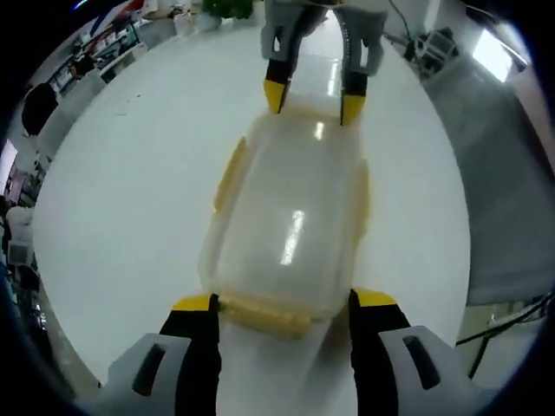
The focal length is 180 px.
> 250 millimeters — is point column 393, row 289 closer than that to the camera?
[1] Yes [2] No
1
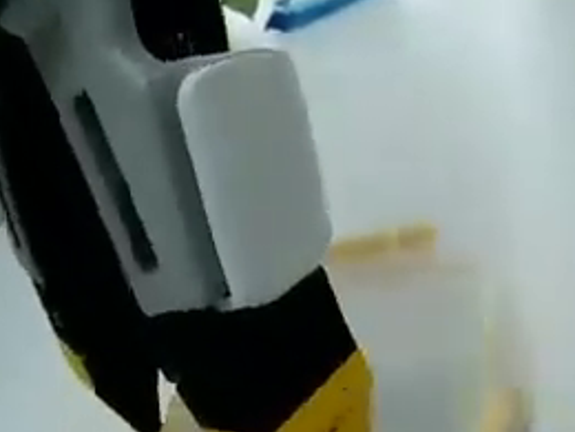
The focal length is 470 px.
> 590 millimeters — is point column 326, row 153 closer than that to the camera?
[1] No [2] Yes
2
